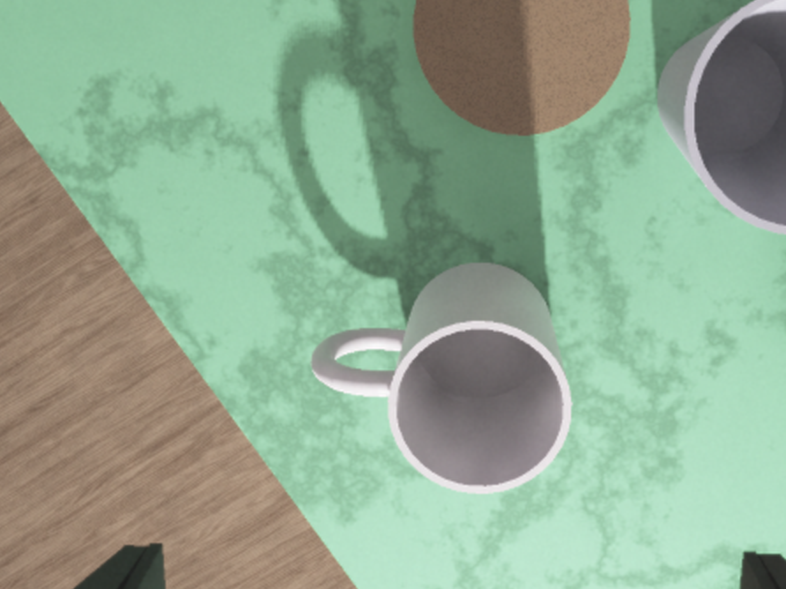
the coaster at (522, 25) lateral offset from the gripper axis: 0.03 meters right
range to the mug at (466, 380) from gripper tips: 0.27 meters
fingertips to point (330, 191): 0.27 meters
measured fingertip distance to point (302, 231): 0.28 meters
